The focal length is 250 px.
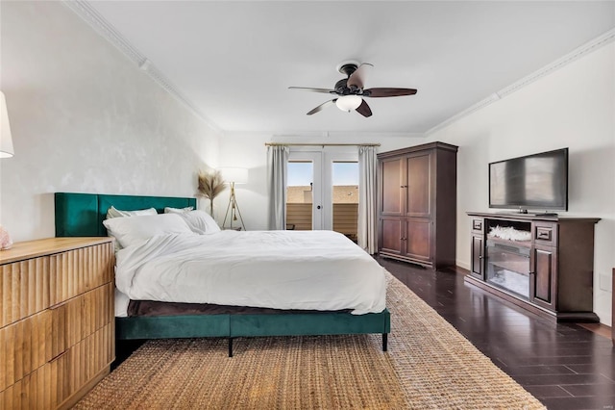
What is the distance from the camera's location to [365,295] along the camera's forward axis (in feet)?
5.72

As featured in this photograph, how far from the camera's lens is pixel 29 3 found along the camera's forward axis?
1556 mm

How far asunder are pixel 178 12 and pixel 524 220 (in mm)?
3672

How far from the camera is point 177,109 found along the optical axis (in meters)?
3.39

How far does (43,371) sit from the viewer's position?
46.3 inches

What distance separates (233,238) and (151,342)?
1.17 metres

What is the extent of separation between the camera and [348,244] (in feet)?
7.93

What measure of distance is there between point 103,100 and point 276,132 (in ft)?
10.8

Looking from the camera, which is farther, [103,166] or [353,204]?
[353,204]

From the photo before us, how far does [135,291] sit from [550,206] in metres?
3.70

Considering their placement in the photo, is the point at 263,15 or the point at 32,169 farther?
the point at 263,15

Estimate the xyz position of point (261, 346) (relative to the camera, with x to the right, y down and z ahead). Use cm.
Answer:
(-34, 106, 190)

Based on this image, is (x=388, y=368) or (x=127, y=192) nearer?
(x=388, y=368)

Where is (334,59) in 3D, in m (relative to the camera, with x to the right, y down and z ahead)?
(0.27, -1.45, 2.53)

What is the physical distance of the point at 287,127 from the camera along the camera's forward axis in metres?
4.93

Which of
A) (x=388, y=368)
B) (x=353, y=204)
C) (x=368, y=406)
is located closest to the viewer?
(x=368, y=406)

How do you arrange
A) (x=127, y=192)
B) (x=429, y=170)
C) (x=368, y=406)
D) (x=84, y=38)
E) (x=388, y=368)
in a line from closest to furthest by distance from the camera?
1. (x=368, y=406)
2. (x=388, y=368)
3. (x=84, y=38)
4. (x=127, y=192)
5. (x=429, y=170)

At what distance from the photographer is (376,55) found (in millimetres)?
2477

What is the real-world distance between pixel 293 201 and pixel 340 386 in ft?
13.6

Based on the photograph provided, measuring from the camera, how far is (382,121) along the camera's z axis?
180 inches

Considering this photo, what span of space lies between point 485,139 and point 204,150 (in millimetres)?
4411

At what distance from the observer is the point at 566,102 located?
2.58 m

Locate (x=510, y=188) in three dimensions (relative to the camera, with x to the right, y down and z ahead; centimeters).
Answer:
(240, -20, 300)
